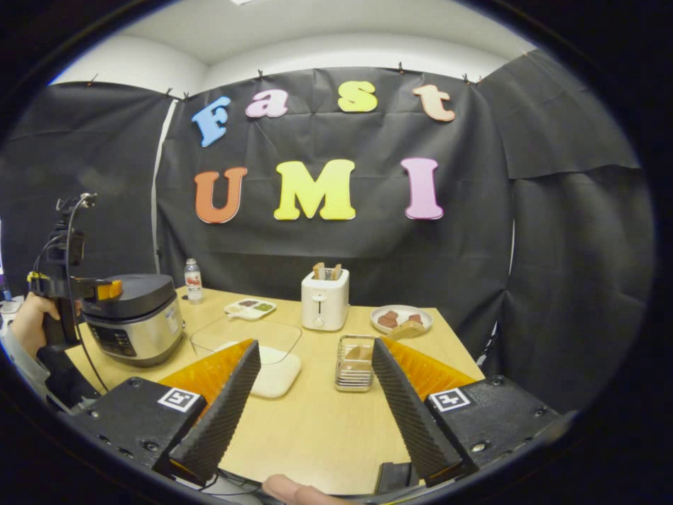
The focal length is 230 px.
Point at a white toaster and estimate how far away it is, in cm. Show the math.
Location: (322, 306)
Opposite edges: (300, 296), (348, 298)
Span in pixels = √((348 - 300)² + (298 - 296)²) = 48 px
Real span ≈ 13.8 cm
Depth = focal length · real span / span in pixels = 230 · 13.8 / 48 = 66.1 cm
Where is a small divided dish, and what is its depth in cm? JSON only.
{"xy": [250, 306], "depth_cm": 79.4}
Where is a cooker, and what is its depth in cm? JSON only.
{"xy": [134, 320], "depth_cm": 32.7}
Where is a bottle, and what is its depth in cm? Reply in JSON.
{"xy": [191, 278], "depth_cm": 76.6}
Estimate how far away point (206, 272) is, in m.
1.04
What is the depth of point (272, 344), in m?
0.55
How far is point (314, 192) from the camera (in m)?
0.96
